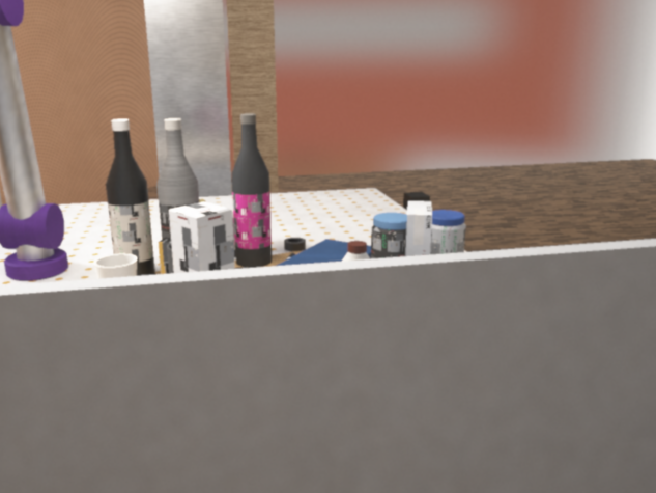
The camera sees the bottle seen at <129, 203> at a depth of 109.0 cm.
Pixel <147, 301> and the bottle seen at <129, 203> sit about 67.7 cm from each other.
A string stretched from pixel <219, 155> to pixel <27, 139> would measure 110.3 cm.
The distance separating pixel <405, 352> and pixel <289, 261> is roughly 66.0 cm.
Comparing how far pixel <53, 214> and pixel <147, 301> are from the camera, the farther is pixel <53, 214>.
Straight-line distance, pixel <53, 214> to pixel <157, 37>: 106.5 cm.
